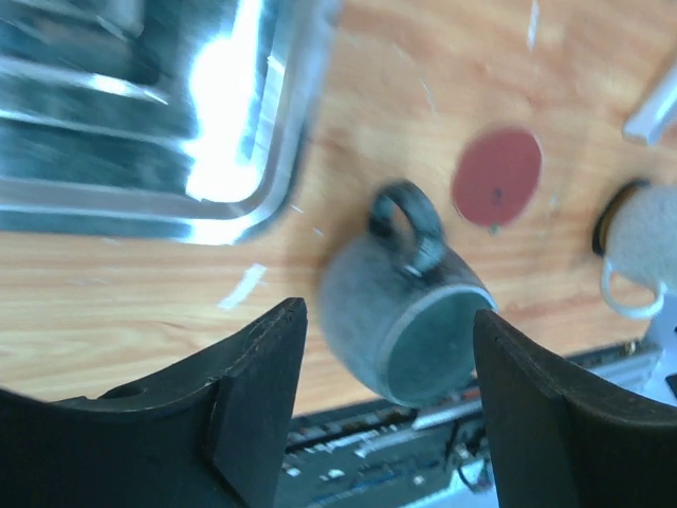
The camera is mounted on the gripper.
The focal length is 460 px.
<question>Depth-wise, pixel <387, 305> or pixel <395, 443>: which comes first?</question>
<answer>pixel <387, 305></answer>
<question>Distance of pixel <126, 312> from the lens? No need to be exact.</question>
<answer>10 inches</answer>
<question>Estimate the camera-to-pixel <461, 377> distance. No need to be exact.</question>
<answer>10 inches</answer>
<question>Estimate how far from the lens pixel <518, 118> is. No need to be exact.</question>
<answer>12 inches</answer>
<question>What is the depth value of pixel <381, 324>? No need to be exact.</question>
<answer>9 inches</answer>
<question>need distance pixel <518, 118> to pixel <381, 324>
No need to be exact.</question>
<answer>8 inches</answer>
